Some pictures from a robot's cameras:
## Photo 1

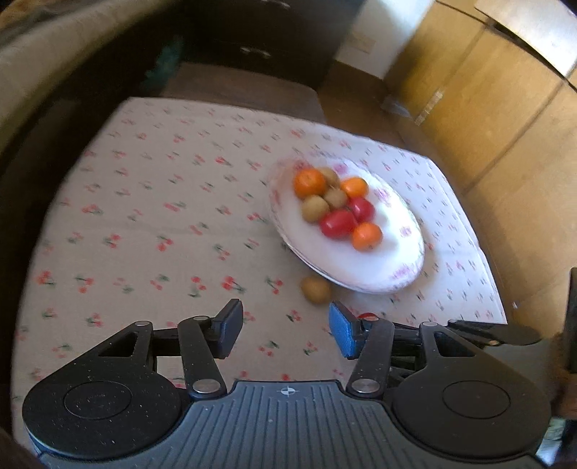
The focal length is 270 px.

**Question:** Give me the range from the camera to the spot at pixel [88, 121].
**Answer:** 26.2 cm

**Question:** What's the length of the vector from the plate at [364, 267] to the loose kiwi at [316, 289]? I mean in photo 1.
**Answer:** 7.4 cm

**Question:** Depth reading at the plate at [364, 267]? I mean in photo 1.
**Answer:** 26.8 cm

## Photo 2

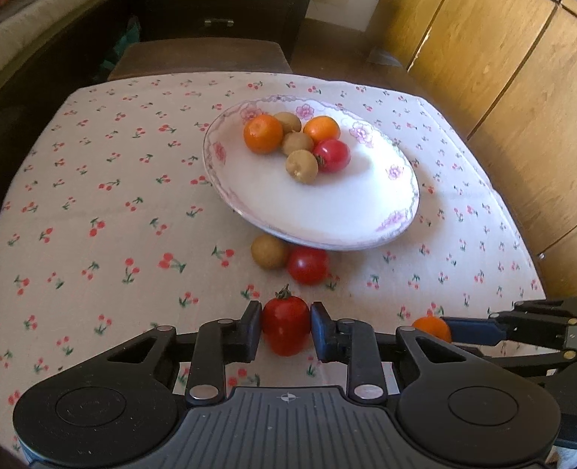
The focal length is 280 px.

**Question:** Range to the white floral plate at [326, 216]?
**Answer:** 22.0 cm

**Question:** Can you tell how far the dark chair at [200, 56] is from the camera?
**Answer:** 35.4 cm

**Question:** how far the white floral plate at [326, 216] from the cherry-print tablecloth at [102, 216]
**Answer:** 17.6 cm

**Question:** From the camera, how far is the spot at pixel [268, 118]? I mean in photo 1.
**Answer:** 37.4 cm

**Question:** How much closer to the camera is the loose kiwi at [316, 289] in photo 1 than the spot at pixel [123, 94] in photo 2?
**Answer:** 5.3 cm

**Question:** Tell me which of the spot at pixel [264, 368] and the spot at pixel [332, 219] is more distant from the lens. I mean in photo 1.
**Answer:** the spot at pixel [332, 219]

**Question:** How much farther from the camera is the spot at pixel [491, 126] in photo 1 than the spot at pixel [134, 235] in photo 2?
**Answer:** 47.1 cm

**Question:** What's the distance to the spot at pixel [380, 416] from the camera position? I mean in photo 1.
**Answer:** 4.8 cm

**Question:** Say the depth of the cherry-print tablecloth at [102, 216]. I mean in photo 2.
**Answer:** 17.9 cm

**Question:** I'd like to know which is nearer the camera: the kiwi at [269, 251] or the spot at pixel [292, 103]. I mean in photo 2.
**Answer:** the kiwi at [269, 251]

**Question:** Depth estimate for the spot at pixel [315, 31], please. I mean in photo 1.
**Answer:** 69.5 cm

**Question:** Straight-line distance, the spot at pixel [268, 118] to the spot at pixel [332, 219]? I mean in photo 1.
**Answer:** 21.3 cm

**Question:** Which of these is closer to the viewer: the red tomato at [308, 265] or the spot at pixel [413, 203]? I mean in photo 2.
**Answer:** the red tomato at [308, 265]

